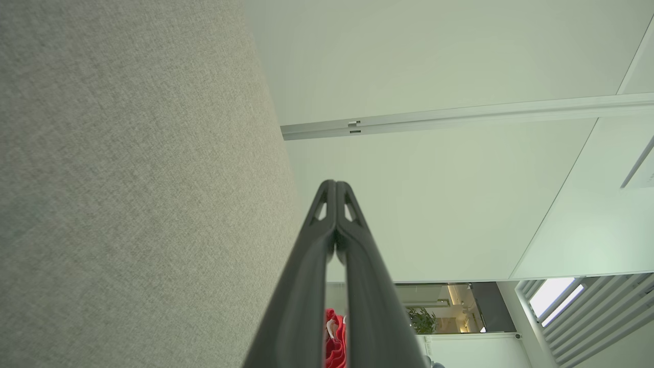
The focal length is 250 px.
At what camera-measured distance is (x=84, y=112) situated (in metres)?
0.111

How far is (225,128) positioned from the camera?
0.220m

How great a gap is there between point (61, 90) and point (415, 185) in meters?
0.891

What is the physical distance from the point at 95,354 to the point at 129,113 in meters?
0.124

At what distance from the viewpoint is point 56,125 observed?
100mm

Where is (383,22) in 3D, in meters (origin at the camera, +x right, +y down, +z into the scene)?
(0.134, -0.357, 0.569)

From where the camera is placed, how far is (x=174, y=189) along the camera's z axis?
162 mm

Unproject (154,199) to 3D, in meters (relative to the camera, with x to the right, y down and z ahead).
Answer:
(-0.103, 0.014, 0.147)

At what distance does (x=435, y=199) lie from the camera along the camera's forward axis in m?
0.911

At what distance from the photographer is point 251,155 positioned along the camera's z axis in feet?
0.880

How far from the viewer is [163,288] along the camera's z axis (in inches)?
5.99

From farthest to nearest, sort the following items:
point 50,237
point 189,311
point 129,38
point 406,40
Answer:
point 406,40 → point 189,311 → point 129,38 → point 50,237

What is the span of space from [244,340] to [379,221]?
2.669 ft

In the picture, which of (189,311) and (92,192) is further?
(189,311)

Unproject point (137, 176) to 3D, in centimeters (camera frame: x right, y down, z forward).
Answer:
(-10.6, 0.0, 13.7)

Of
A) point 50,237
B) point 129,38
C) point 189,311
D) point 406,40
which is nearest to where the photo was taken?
point 50,237

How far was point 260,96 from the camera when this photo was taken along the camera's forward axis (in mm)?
302

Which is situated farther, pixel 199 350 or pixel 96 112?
pixel 199 350

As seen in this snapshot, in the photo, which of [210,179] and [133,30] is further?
[210,179]

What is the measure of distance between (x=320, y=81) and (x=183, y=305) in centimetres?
61.0

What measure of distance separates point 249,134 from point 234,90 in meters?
0.047

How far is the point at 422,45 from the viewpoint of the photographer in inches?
23.42

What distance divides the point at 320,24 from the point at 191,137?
0.527 m
